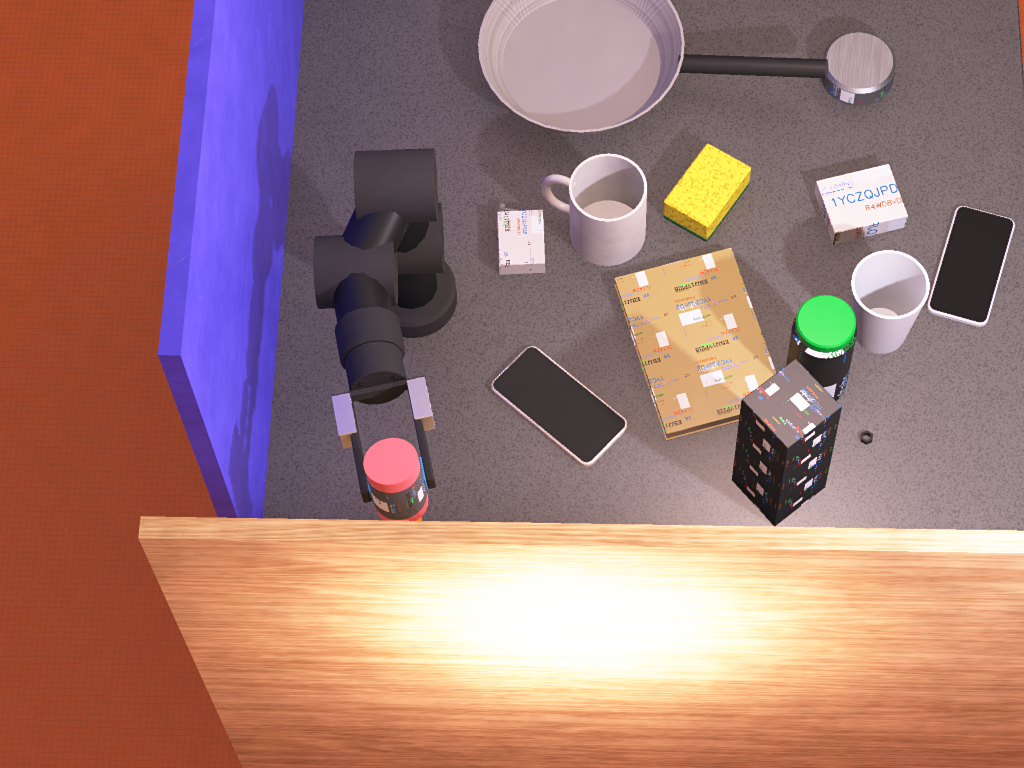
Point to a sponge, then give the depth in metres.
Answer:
(706, 192), 2.775 metres

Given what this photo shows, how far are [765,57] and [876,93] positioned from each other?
0.14m

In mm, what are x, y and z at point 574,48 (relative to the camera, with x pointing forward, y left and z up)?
(2904, -74, 396)

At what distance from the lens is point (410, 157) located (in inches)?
98.80

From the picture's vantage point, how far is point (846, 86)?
283.3 centimetres

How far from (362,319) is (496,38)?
56.0cm

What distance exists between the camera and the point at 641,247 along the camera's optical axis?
109.87 inches

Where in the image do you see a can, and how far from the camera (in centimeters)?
(859,68), 284.3 centimeters

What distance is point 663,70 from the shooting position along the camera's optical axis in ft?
9.44

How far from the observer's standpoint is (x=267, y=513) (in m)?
2.67

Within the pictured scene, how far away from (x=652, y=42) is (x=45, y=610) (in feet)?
4.17

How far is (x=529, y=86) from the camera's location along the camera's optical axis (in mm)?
2883

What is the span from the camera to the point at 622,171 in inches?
108.18

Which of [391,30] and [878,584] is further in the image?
[391,30]

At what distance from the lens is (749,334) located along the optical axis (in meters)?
2.72

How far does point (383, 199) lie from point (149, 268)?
133.0cm

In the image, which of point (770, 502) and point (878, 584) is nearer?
point (878, 584)

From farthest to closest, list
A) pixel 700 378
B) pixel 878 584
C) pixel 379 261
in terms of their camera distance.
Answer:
pixel 700 378 > pixel 379 261 > pixel 878 584

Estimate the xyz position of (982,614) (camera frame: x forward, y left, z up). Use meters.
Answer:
(2.175, -0.416, -0.204)
